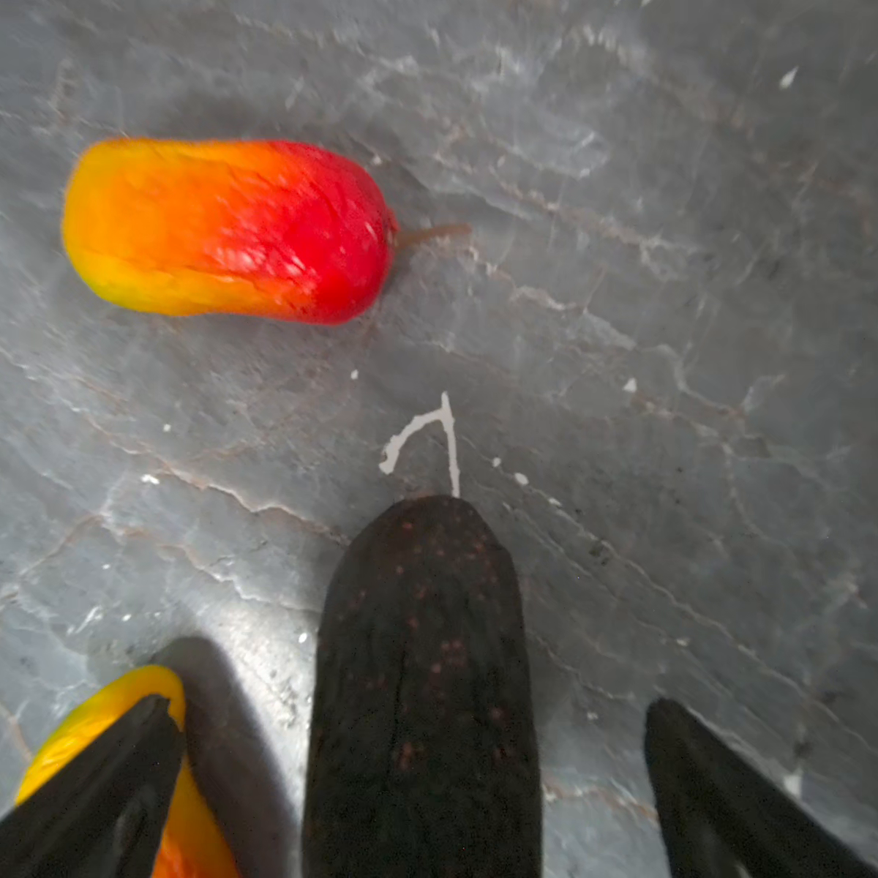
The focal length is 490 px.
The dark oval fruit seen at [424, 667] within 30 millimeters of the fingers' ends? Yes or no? yes
